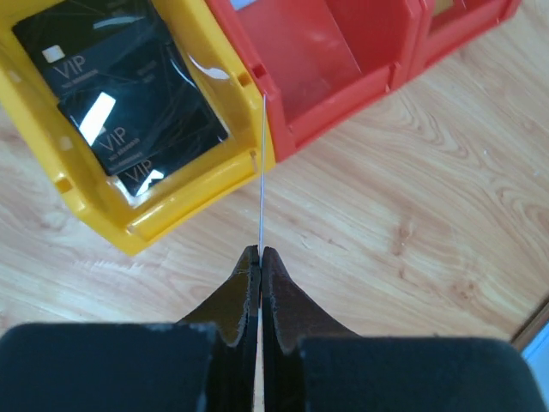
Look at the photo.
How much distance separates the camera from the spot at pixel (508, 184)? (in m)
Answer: 0.361 m
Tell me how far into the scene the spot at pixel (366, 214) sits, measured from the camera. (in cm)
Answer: 32.2 cm
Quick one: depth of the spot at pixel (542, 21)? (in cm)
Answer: 36.1 cm
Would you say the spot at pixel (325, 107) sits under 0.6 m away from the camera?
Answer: yes
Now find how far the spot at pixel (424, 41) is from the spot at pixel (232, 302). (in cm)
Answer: 24.9 cm
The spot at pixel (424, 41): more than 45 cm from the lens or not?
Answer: no
